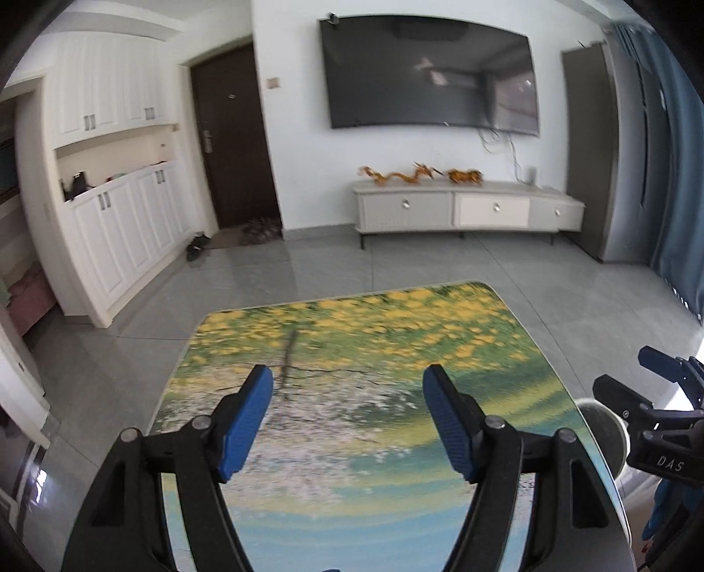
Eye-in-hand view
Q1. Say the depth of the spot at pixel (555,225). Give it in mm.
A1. 1559 mm

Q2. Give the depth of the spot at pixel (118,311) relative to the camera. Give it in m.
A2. 1.47 m

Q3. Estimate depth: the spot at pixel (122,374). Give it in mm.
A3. 983 mm

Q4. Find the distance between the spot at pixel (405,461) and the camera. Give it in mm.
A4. 245 mm

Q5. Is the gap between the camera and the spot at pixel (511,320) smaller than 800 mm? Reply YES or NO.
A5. YES

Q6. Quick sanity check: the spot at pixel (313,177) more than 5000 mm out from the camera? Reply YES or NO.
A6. NO

